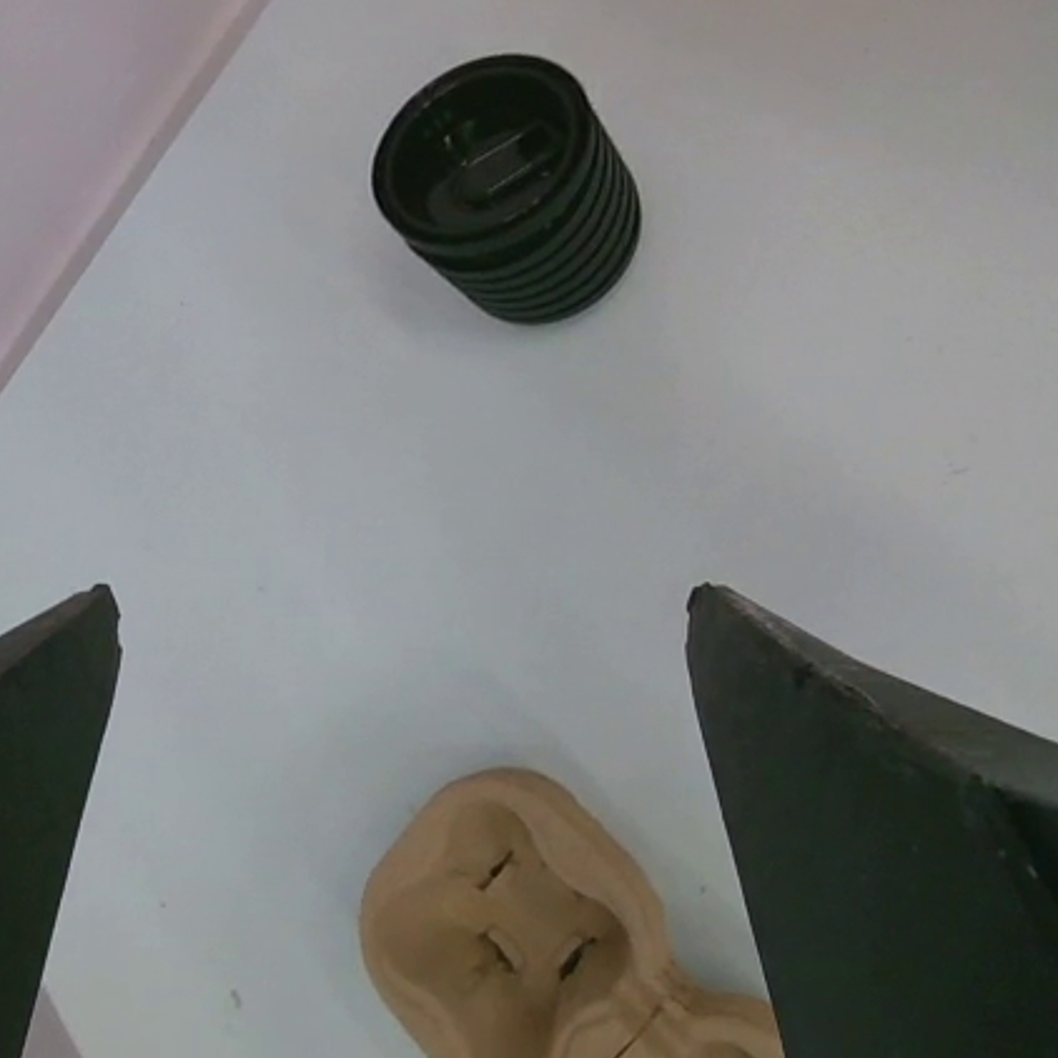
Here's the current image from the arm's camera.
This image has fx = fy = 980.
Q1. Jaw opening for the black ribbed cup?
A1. 3.4 inches, roughly.

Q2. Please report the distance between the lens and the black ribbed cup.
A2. About 15.6 inches from the camera.

